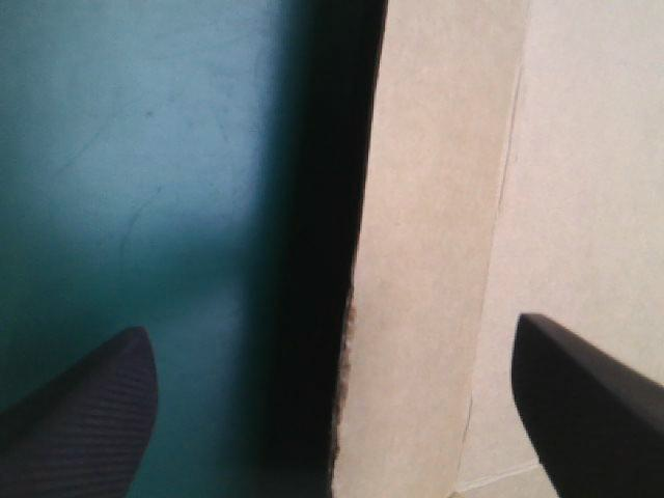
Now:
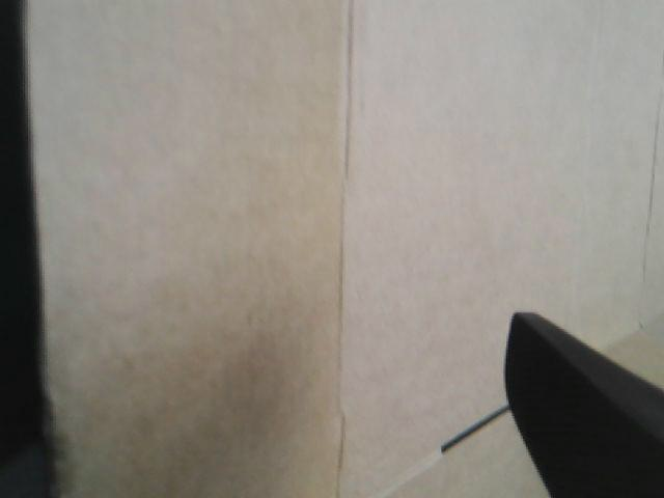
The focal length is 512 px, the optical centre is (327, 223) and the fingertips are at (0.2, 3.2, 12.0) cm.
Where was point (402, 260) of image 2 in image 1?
[529, 284]
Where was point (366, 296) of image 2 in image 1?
[500, 307]
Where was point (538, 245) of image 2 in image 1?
[638, 303]
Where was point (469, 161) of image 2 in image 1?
[586, 217]
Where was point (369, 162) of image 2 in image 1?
[513, 203]
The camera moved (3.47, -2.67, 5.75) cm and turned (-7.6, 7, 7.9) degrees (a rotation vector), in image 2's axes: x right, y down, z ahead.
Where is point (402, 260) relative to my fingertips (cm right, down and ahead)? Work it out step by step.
Match in image 1: (529, 284)
Lens distortion: small
Corrected for the turn = (529, 284) rotated by (7.6, -7, -7.9) degrees = (461, 192)
Parallax in y = 192 - 260 = -68 px
Pixels from centre = 192 - 223 = -31 px
Depth = (focal length * move down - pixels from centre * move ahead) / parallax = (512 * (-2.67) - (-31) * 5.75) / (-68) = (-1367.04 - (-178.25)) / (-68) = -1188.79 / (-68) = 17.5 cm
Right of the camera = (x - centre x) * depth / focal length = (402 - 327) * 17.5 / 512 = 2.6 cm
Down from the camera = (y - centre y) * depth / focal length = (260 - 223) * 17.5 / 512 = 1.3 cm
Offset = (right, down, depth) - fingertips = (2.6, 1.3, 17.5) - (0.2, 3.2, 12.0) = (2.4, -1.9, 5.5) cm
Between the fingers? no
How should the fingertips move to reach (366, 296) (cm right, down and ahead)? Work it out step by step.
Match in image 1: (500, 307)
Lens distortion: small
Corrected for the turn = (500, 307) rotated by (7.6, -7, -7.9) degrees = (436, 218)
Parallax in y = 218 - 296 = -78 px
Pixels from centre = 218 - 223 = -5 px
Depth = (focal length * move down - pixels from centre * move ahead) / parallax = (512 * (-2.67) - (-5) * 5.75) / (-78) = (-1367.04 - (-28.75)) / (-78) = -1338.29 / (-78) = 17.2 cm
Right of the camera = (x - centre x) * depth / focal length = (366 - 327) * 17.2 / 512 = 1.3 cm
Down from the camera = (y - centre y) * depth / focal length = (296 - 223) * 17.2 / 512 = 2.5 cm
Offset = (right, down, depth) - fingertips = (1.3, 2.5, 17.2) - (0.2, 3.2, 12.0) = (1.1, -0.7, 5.2) cm
Between the fingers? no
